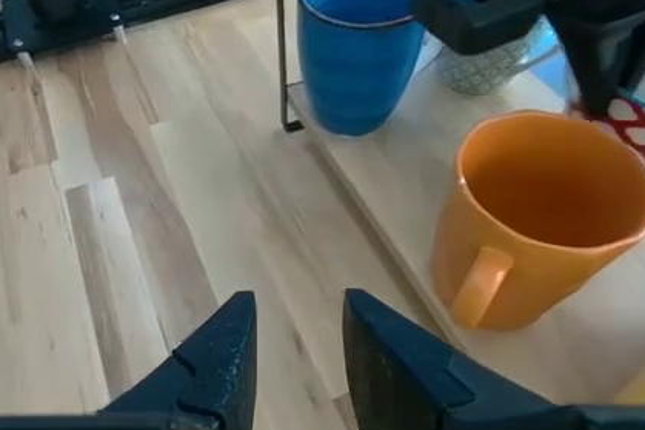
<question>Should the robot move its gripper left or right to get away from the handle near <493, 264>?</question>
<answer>left</answer>
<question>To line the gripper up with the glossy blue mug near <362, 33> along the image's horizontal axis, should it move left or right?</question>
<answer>right</answer>
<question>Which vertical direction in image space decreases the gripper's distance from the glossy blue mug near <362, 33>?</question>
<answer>up</answer>
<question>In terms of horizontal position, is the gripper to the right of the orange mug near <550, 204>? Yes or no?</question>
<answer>no</answer>
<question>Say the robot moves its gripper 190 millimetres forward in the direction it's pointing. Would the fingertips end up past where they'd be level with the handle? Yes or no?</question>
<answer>yes</answer>
